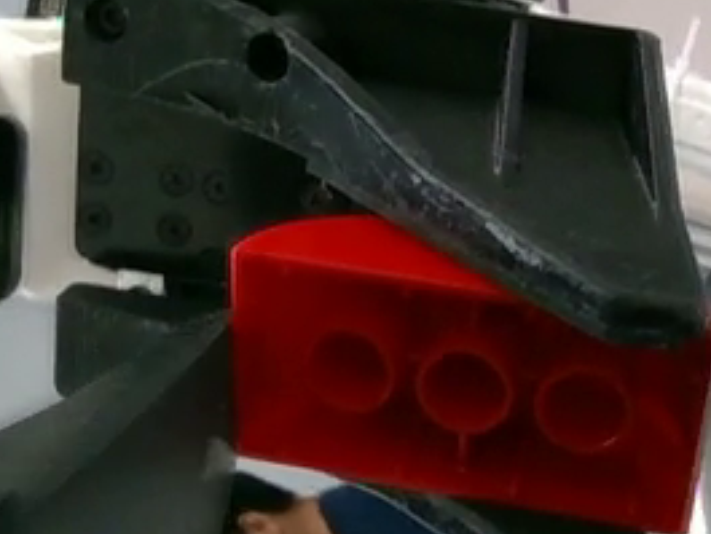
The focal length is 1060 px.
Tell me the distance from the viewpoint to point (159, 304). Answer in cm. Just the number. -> 20.0
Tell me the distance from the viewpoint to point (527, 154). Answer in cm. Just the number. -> 14.7
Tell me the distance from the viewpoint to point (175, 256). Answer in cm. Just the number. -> 20.6
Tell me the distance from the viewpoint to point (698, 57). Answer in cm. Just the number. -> 78.6
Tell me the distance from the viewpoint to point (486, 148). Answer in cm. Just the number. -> 14.8
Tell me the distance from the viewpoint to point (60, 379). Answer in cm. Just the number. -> 20.5
